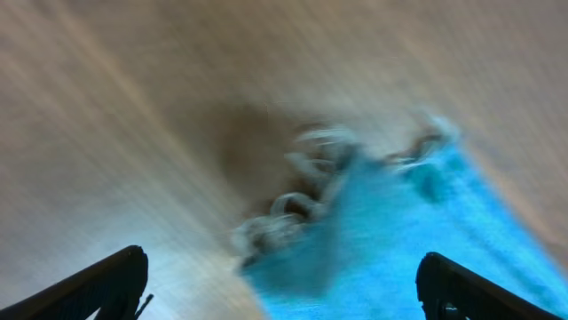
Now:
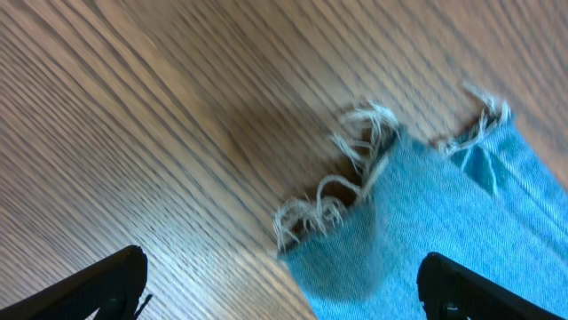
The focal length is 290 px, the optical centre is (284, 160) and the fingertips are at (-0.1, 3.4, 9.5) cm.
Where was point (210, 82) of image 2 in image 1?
[177, 100]
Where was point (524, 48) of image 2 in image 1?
[471, 75]
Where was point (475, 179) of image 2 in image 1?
[425, 194]
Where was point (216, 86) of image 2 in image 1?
[182, 105]
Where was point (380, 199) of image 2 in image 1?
[337, 215]
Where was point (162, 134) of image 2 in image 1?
[127, 149]
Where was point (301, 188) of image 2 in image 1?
[259, 203]
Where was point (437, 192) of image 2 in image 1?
[389, 208]
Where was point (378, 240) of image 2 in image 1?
[334, 255]
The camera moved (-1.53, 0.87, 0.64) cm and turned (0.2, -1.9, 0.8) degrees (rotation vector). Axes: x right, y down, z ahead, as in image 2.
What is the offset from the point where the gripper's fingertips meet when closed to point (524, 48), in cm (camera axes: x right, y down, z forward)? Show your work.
In image 1: (471, 75)
Lens distortion: small
Without the rotation = (471, 75) rotated by (-0.2, 1.9, -0.8) degrees = (483, 71)
Disparity in x = 483 - 524 = -41 px
Pixels from centre = 483 - 284 = 199 px
Depth = (focal length * move right - pixels from centre * move ahead) / disparity = (290 * (-1.53) - 199 * 0.64) / (-41) = (-443.7 - 127.36) / (-41) = -571.06 / (-41) = 13.9 cm
Right of the camera ~ 11.7 cm
Down from the camera ~ -5.5 cm
Offset = (right, down, depth) - fingertips = (11.7, -5.5, 13.9) - (-0.1, 3.4, 9.5) = (11.8, -8.9, 4.4) cm
Is that point where the fingertips would close? no
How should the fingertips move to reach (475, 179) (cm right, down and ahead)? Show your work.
In image 1: (425, 194)
Lens distortion: small
Without the rotation = (425, 194) rotated by (-0.2, 1.9, -0.8) degrees = (438, 194)
Disparity in x = 438 - 475 = -37 px
Pixels from centre = 438 - 284 = 154 px
Depth = (focal length * move right - pixels from centre * move ahead) / disparity = (290 * (-1.53) - 154 * 0.64) / (-37) = (-443.7 - 98.56) / (-37) = -542.26 / (-37) = 14.7 cm
Right of the camera = (x - centre x) * depth / focal length = (475 - 284) * 14.7 / 290 = 9.7 cm
Down from the camera = (y - centre y) * depth / focal length = (179 - 160) * 14.7 / 290 = 1.0 cm
Offset = (right, down, depth) - fingertips = (9.7, 1.0, 14.7) - (-0.1, 3.4, 9.5) = (9.8, -2.4, 5.2) cm
Is that point where the fingertips would close? no
